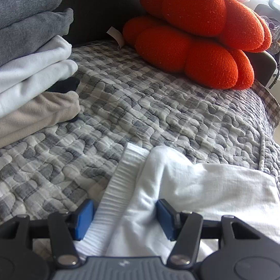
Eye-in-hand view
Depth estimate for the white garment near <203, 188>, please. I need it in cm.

15.2 cm

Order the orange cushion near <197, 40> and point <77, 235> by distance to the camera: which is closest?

point <77, 235>

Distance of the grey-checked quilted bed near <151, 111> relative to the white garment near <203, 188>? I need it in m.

0.140 m

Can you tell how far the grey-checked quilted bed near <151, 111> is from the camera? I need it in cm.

26.2 cm

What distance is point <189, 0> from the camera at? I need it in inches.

11.8 in

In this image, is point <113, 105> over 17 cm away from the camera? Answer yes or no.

yes

